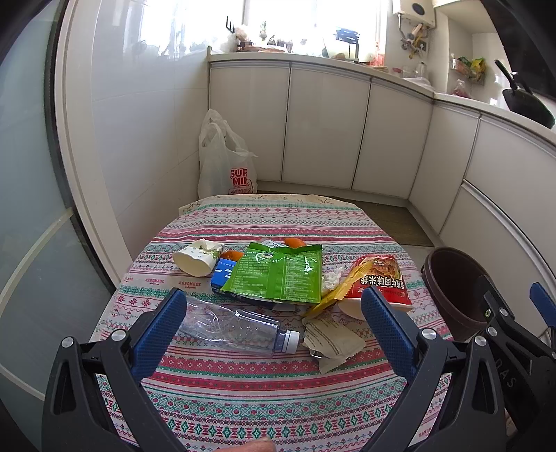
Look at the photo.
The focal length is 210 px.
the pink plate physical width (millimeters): Not in this picture.
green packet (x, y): (278, 275)
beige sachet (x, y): (334, 342)
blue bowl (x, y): Not in this picture.
